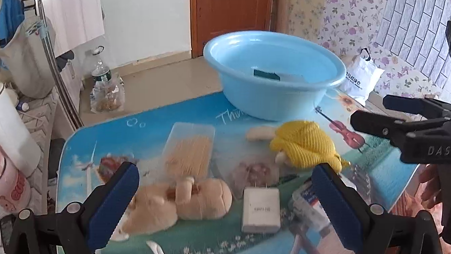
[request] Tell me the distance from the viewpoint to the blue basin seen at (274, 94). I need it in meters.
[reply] 0.276
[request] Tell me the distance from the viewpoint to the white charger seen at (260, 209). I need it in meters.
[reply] 0.184
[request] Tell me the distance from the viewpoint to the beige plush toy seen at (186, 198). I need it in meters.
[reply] 0.174
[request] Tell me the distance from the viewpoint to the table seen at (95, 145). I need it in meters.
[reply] 0.278
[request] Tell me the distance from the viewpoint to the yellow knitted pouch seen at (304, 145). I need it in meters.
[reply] 0.211
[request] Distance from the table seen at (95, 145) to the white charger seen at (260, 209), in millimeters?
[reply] 262
